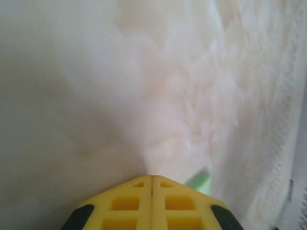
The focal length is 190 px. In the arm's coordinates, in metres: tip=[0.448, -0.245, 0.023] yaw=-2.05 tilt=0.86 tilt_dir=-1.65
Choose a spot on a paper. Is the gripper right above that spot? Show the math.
Paper: pixel (202, 181)
Going straight down, the gripper lands at: (146, 182)
Gap right in the picture ≈ 0.060 m
Gap up in the picture ≈ -0.022 m
Picture right, in the arm's axes = (cos(yaw), sin(yaw)) = (cos(-2.05), sin(-2.05)) = (-0.461, -0.887)
Picture up, in the arm's axes = (-sin(yaw), cos(yaw)) = (0.887, -0.461)
Move = gap right × picture right + gap up × picture up = 0.060 × (-0.461, -0.887) + (-0.022) × (0.887, -0.461) = (-0.047, -0.043) m
New position = tip + move = (0.448, -0.245) + (-0.047, -0.043) = (0.401, -0.288) m
Distance to move = √((-0.047)² + (-0.043)²) = 0.064 m
Lined up (within 0.02 m)? 0.064 ≥ 0.02, so no
